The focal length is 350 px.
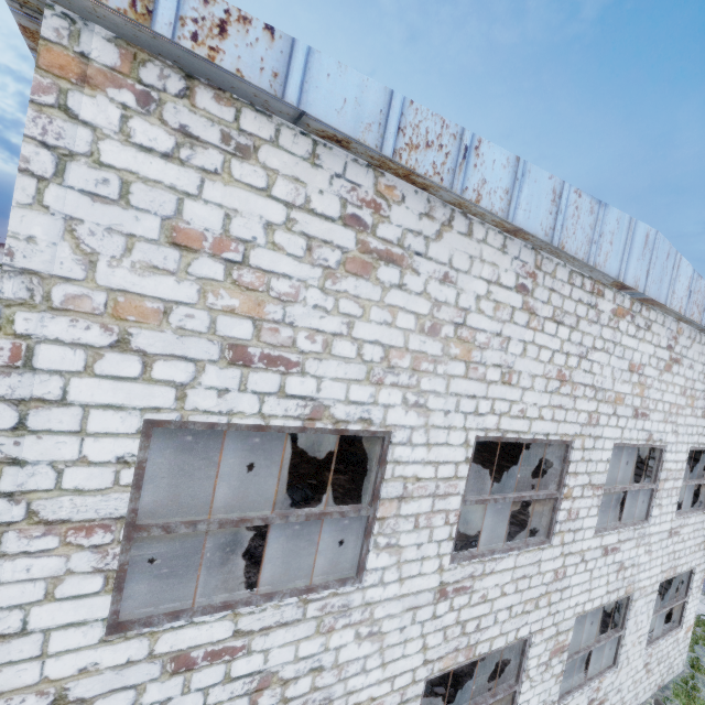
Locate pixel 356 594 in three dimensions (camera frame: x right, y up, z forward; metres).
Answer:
(0.05, -3.23, 4.71)

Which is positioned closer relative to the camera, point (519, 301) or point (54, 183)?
point (54, 183)

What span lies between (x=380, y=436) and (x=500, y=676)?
10.4 metres

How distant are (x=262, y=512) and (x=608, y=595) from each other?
9.44 metres

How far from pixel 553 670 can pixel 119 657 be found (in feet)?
28.9

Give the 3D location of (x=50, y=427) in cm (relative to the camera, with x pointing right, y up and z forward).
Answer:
(-250, -62, 292)

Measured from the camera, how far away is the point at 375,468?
4.78 metres

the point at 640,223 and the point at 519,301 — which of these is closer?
the point at 519,301

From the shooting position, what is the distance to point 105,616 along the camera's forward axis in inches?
129

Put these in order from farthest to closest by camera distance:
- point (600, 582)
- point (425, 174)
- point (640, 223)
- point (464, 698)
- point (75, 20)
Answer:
point (464, 698), point (600, 582), point (640, 223), point (425, 174), point (75, 20)

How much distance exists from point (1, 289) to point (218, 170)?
197cm

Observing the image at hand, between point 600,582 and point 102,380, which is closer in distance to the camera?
point 102,380

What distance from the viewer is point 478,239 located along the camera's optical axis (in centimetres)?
502

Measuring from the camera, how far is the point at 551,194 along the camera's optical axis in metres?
5.22

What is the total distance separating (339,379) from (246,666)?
136 inches

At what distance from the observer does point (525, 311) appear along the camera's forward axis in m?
5.73

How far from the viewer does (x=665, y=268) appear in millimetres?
7301

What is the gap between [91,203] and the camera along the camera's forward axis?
2873 mm

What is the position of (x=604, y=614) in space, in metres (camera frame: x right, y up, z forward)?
(9.88, -10.27, 13.84)

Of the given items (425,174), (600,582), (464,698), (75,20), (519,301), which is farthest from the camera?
(464,698)

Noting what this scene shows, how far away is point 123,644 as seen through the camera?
3.39 meters

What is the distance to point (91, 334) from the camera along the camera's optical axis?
2.98 m

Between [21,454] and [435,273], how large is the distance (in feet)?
15.2
